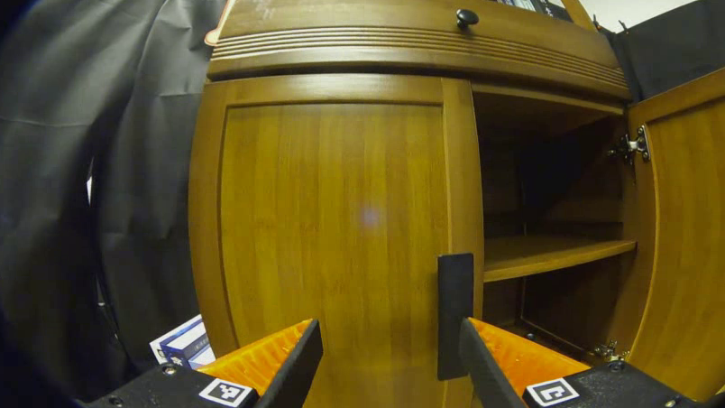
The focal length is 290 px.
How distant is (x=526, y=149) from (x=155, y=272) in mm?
889

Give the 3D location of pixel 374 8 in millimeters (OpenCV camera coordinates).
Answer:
(7, -244, 250)

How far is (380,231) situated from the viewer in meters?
0.240

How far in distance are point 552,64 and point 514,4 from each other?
0.303 m

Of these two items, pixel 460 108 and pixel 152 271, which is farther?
pixel 152 271

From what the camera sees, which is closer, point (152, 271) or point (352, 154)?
point (352, 154)

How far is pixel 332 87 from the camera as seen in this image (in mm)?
240

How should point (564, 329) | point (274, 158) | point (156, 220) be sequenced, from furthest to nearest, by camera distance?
point (156, 220) > point (564, 329) > point (274, 158)

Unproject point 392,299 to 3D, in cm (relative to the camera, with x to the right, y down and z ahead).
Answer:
(2.5, 9.5, 23.9)

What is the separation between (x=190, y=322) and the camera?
34.7cm

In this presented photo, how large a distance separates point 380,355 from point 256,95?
29.6 cm

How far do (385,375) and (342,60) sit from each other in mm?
348

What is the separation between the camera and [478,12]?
0.834 feet

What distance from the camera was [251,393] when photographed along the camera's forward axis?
0.070m

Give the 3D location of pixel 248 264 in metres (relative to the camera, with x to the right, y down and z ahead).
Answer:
(-0.100, 0.059, 0.232)

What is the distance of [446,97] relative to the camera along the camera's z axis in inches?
9.70

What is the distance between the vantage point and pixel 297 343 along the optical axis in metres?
0.124

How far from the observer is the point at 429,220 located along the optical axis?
0.242 metres

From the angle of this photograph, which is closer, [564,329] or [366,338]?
[366,338]

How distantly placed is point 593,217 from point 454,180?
12.63 inches

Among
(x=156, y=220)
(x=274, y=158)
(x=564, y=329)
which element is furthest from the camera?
(x=156, y=220)

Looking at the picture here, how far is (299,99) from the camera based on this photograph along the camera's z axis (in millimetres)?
239

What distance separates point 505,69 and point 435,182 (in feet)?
0.537
